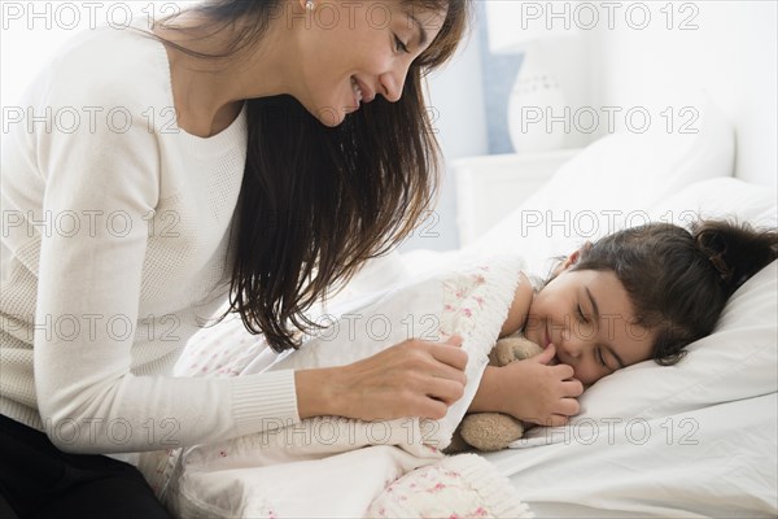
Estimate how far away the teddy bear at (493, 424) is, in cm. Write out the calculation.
Opposite edges: (521, 334), (466, 451)
Actual size ~ 17.1 cm
Size in the image = sqrt((521 - 466)**2 + (451 - 334)**2) = 129 px
Focal length ~ 810 px
Distance from the camera = focal length * actual size / size in the image = 810 * 17.1 / 129 = 107.4 cm
